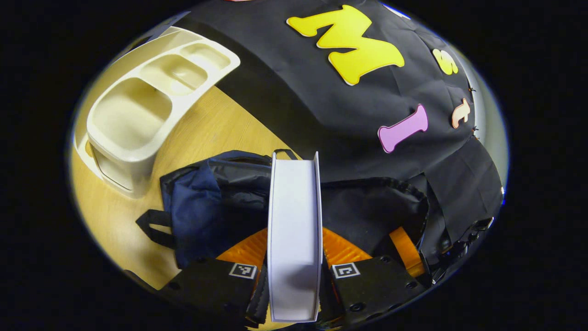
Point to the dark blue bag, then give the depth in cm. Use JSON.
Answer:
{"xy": [220, 202], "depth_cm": 21.6}

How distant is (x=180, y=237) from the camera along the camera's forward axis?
0.430 ft

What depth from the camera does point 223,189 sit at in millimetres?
227

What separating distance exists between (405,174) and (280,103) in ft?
2.15

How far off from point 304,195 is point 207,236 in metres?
0.17

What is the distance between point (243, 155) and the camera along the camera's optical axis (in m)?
0.31

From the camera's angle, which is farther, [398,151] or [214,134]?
[398,151]

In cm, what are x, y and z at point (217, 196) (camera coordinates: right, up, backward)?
(-12.5, -5.5, -21.4)

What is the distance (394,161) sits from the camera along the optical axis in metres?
0.56

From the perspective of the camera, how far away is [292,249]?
0.305 feet

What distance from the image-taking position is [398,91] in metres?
0.39

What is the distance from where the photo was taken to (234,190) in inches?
9.65

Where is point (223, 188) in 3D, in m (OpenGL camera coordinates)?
(-0.119, -0.041, -0.226)

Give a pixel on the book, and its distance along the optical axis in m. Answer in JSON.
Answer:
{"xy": [294, 230], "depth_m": 0.102}

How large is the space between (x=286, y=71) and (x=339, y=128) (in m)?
0.29

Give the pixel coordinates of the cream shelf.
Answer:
[147,110]

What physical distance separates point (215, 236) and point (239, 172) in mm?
127

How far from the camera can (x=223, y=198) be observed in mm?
225

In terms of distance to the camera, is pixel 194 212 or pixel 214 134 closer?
pixel 194 212

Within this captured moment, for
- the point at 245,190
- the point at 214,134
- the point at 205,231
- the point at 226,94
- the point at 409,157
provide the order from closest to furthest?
the point at 205,231
the point at 245,190
the point at 214,134
the point at 226,94
the point at 409,157
